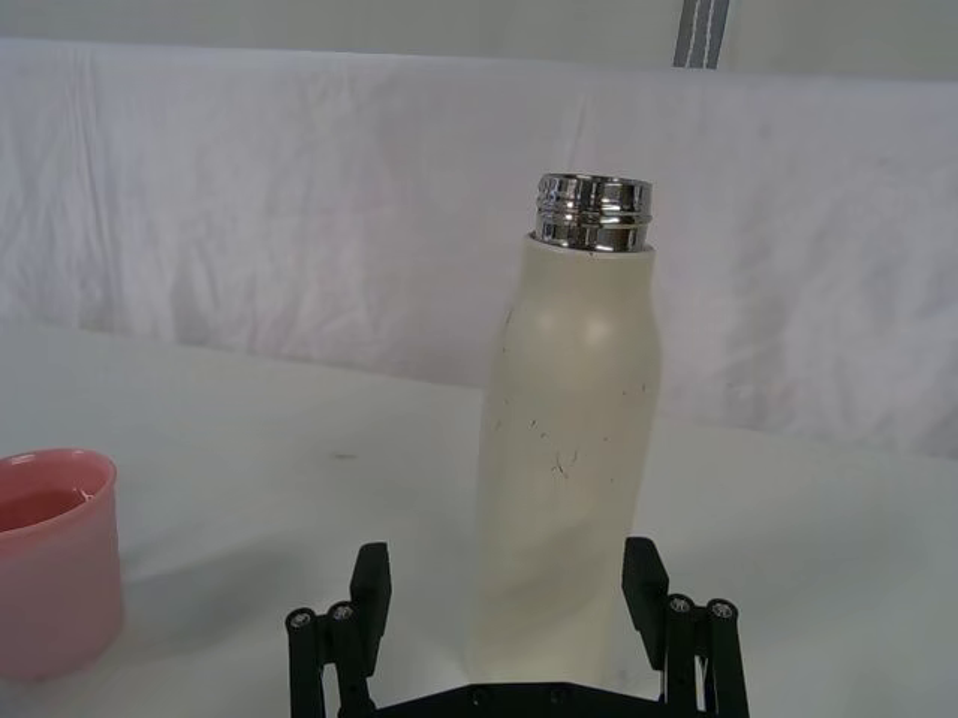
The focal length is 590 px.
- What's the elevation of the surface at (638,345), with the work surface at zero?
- It's 0.174 metres up.
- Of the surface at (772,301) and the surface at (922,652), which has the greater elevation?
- The surface at (772,301) is higher.
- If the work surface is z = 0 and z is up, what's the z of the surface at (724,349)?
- It's 0.050 metres up.
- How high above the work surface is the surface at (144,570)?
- Its height is 0.000 metres.
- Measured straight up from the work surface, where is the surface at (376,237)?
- It's 0.128 metres up.
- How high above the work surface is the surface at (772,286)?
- It's 0.119 metres up.
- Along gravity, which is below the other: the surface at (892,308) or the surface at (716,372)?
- The surface at (716,372) is lower.
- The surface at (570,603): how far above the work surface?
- Its height is 0.065 metres.
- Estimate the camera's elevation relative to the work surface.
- The camera is at 0.239 metres.
